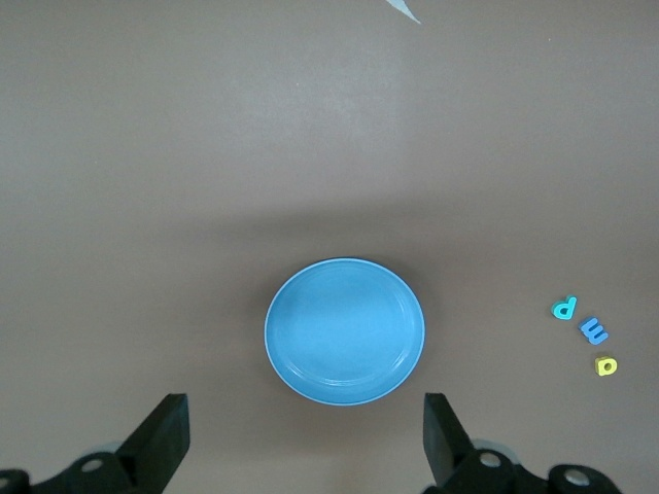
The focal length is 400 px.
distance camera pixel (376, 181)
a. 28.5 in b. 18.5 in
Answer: b.
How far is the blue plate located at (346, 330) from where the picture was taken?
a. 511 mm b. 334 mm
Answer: a.
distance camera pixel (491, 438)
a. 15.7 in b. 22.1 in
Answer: b.
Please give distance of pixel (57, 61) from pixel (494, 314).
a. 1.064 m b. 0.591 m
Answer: b.
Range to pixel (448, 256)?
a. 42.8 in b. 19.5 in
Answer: b.
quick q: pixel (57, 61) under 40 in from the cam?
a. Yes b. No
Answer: a.
